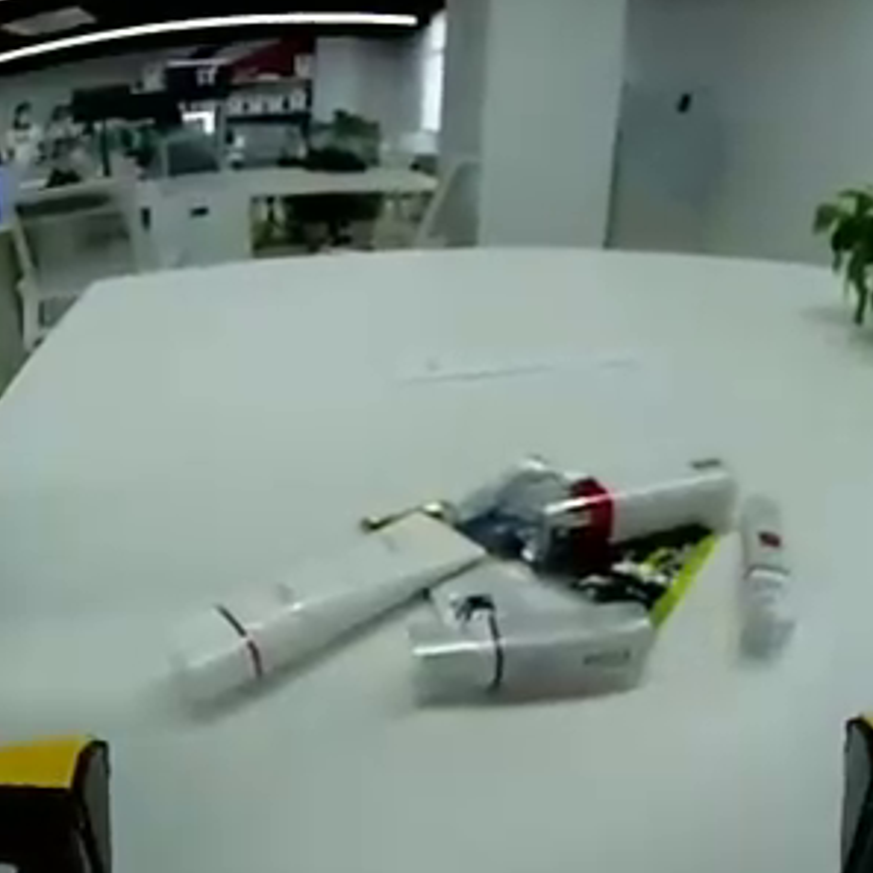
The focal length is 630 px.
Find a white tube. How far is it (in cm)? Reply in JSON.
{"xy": [263, 630], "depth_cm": 28.4}
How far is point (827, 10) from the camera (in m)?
2.041
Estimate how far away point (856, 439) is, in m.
0.567
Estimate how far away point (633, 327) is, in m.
0.822
